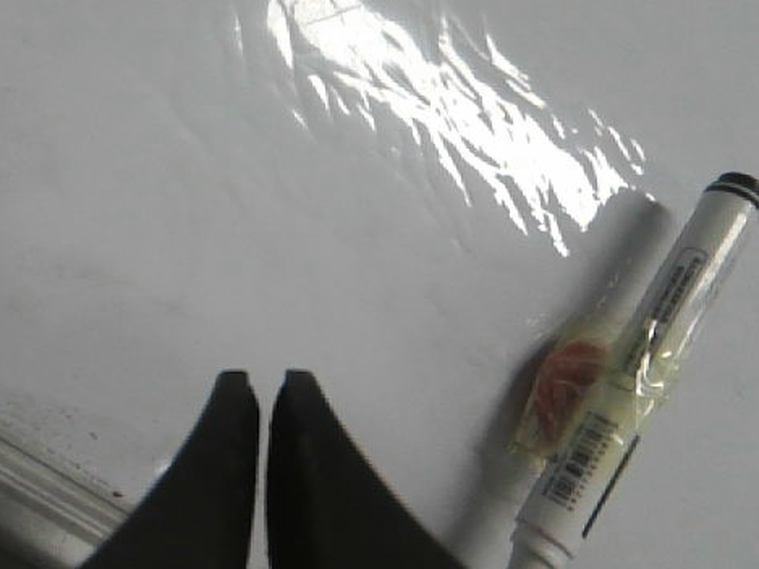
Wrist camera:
| L/R of the marker near (649,370) w.r.t. gripper | right |
| the marker near (649,370) forward offset from the fingertips along the approach axis (millimeters) | 69 |
